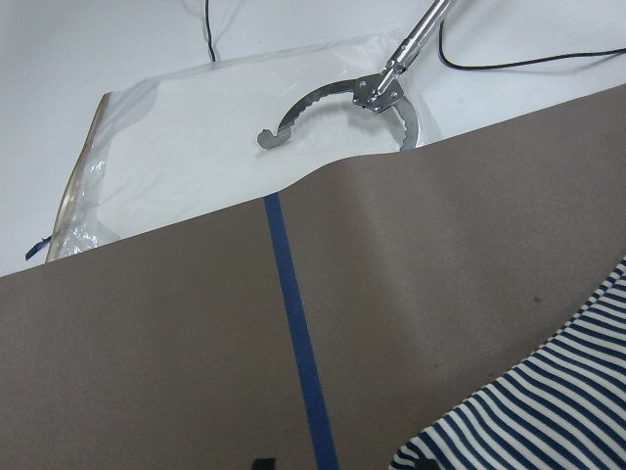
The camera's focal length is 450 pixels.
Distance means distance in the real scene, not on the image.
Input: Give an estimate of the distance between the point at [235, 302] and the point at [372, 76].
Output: 11.3 in
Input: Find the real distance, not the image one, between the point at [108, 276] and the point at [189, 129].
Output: 9.7 in
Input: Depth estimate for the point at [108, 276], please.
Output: 11.8 in
